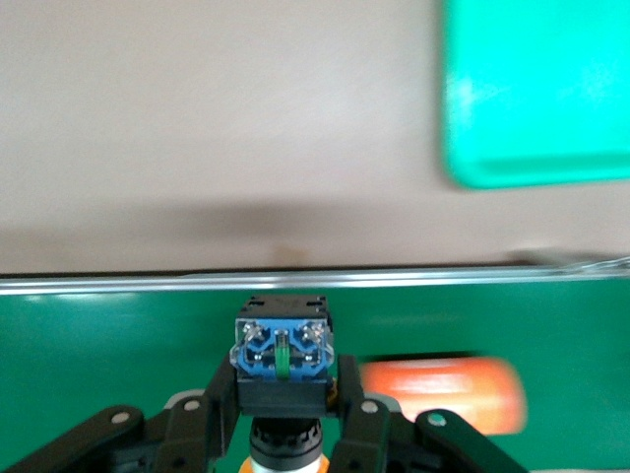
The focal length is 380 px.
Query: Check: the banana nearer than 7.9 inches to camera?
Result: banana not visible
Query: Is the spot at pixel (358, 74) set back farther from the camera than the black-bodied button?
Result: yes
